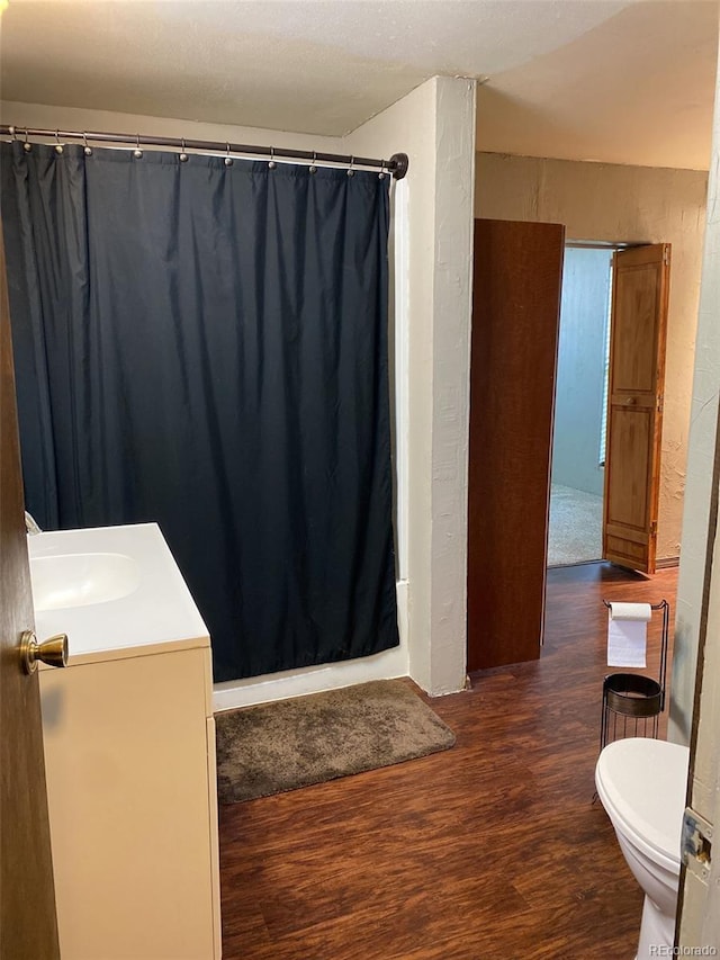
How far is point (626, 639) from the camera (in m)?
2.26
